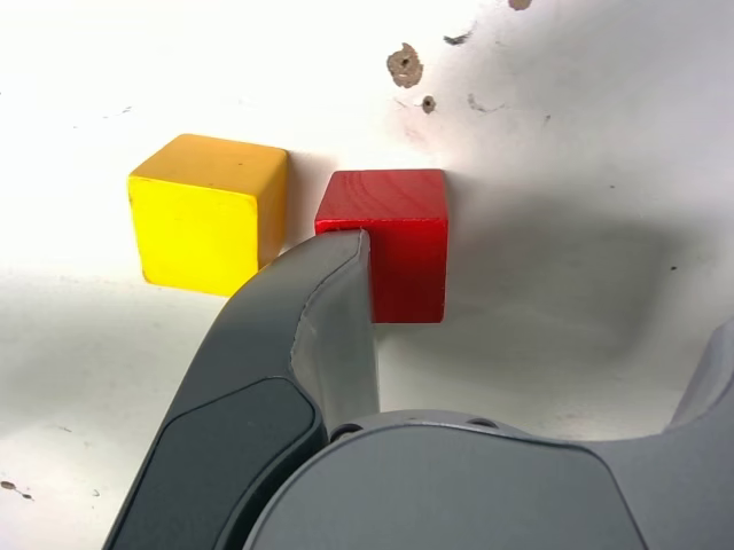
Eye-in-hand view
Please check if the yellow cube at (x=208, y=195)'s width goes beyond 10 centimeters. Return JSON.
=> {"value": false}
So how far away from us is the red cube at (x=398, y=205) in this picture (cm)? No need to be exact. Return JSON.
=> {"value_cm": 14}
